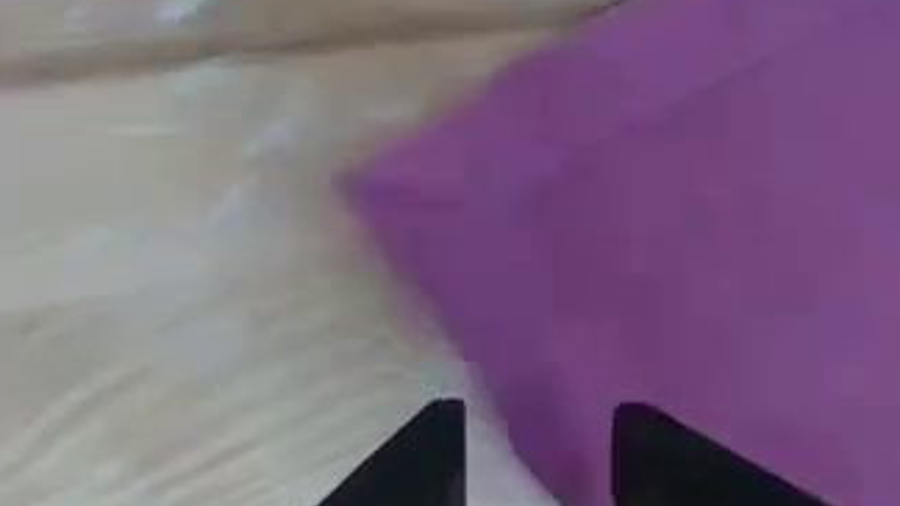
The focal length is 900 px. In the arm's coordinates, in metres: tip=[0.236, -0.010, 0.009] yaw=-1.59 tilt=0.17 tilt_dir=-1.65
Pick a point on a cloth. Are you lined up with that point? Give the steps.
Cloth: at (898, 209)
Where the gripper would land: (528, 396)
Gap right in the image ≈ 0.051 m
Gap up in the image ≈ 0.024 m
Image right, in the arm's axes = (cos(yaw), sin(yaw)) = (cos(-1.59), sin(-1.59)) = (-0.019, -1.000)
Image up, in the arm's axes = (-sin(yaw), cos(yaw)) = (1.000, -0.019)
Move = gap right · image right + gap up · image up = 0.051 · (-0.019, -1.000) + 0.024 · (1.000, -0.019) = (0.023, -0.051) m
New position = tip + move = (0.236, -0.010) + (0.023, -0.051) = (0.259, -0.061) m
Length of the move = √(0.023² + (-0.051)²) = 0.056 m
Lined up (within 0.02 m)? 0.056 ≥ 0.02, so no
